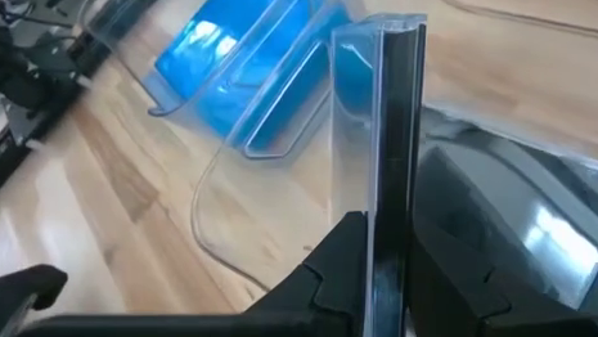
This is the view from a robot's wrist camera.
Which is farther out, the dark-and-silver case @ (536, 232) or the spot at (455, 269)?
The dark-and-silver case @ (536, 232) lies farther out.
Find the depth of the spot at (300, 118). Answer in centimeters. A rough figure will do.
About 35 cm.
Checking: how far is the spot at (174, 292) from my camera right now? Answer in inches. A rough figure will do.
Looks like 14 in.
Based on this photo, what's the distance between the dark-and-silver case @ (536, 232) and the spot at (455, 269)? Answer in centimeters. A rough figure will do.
Somewhere around 18 cm.
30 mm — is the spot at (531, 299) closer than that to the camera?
No.
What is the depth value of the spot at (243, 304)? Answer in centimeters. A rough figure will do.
I'd say 31 cm.
